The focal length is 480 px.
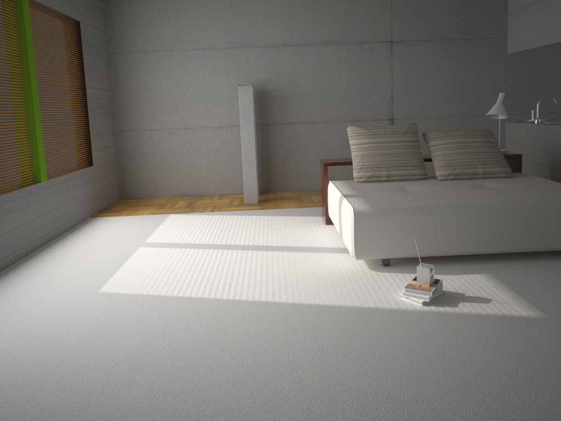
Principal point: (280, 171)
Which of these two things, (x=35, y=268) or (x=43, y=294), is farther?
(x=35, y=268)

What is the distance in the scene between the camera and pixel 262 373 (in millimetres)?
2487

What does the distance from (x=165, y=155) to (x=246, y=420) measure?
6.07 metres

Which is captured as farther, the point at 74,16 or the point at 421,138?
the point at 421,138

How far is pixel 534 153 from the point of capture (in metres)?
6.22

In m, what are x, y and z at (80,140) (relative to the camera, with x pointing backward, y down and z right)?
(-6.87, -0.44, -2.83)

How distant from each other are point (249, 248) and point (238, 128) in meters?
3.35

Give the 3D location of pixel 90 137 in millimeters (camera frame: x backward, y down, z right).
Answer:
(-6827, -485, -2684)

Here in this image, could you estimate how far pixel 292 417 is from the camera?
6.94 feet

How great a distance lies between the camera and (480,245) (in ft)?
12.9

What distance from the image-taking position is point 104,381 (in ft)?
8.11

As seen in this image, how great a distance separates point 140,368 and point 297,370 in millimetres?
838

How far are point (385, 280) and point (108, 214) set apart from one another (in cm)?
435

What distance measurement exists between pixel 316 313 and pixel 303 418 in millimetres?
1079

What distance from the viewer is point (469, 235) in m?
3.93

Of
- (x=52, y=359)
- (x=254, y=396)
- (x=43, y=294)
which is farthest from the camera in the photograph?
(x=43, y=294)

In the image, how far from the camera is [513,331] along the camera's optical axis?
9.23ft

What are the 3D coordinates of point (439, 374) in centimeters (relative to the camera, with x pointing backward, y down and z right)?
(-241, 101, 79)

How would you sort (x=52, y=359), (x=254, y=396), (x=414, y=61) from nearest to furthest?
1. (x=254, y=396)
2. (x=52, y=359)
3. (x=414, y=61)

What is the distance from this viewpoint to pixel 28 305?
139 inches

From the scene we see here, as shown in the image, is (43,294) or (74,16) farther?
(74,16)

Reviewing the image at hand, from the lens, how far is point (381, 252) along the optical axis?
12.9 feet

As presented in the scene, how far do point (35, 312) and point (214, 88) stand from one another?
490 centimetres
